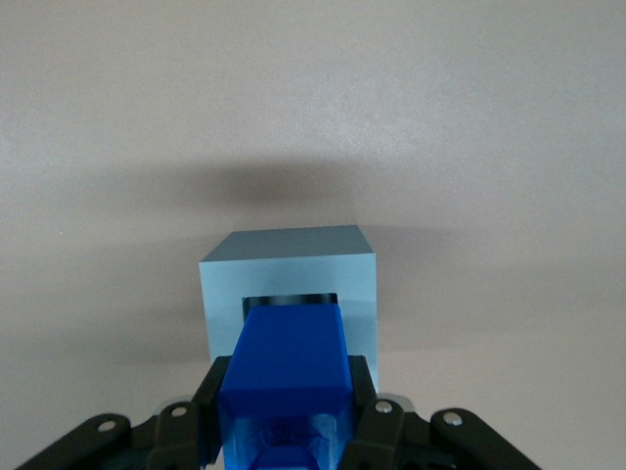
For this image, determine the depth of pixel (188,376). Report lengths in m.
0.291 m
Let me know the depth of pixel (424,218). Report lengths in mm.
269 mm
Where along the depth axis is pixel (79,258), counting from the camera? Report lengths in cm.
27.1 cm
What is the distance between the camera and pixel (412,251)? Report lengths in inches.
10.8 in
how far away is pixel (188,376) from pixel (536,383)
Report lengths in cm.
27.5 cm
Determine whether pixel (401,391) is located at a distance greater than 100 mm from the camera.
yes
